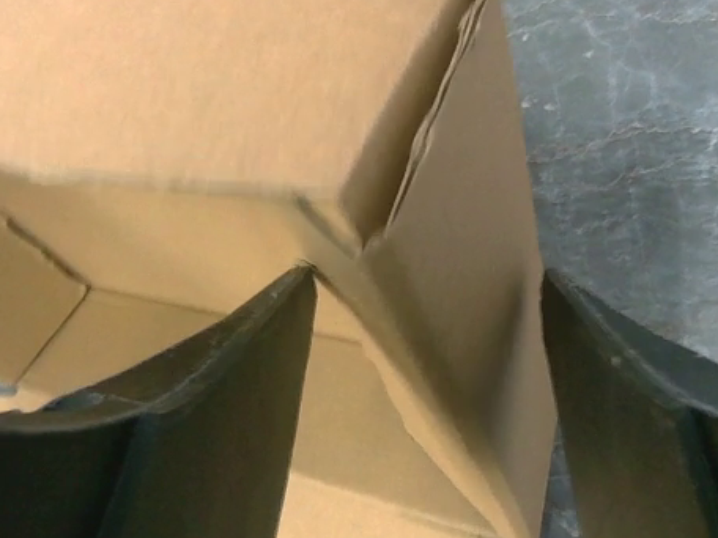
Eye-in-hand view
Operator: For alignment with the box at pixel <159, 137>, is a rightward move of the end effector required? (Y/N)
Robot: N
